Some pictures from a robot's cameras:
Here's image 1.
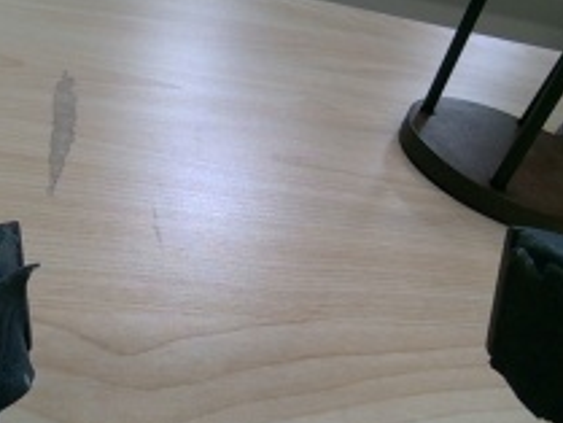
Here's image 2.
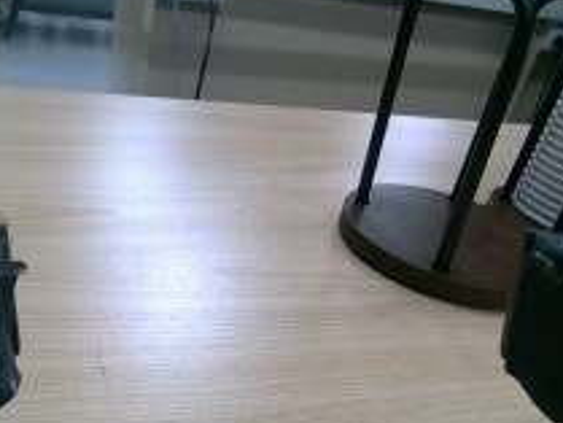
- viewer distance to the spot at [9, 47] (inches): 118.6
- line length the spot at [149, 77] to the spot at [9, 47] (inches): 76.2
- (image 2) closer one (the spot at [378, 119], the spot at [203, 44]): spot at [378, 119]
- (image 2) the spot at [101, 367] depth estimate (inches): 7.0
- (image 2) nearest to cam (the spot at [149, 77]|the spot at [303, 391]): spot at [303, 391]
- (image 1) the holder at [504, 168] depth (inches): 10.5
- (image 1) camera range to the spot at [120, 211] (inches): 7.5
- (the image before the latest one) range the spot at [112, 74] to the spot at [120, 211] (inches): 4.1
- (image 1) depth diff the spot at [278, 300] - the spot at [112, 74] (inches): -3.4
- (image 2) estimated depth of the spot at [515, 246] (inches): 12.2
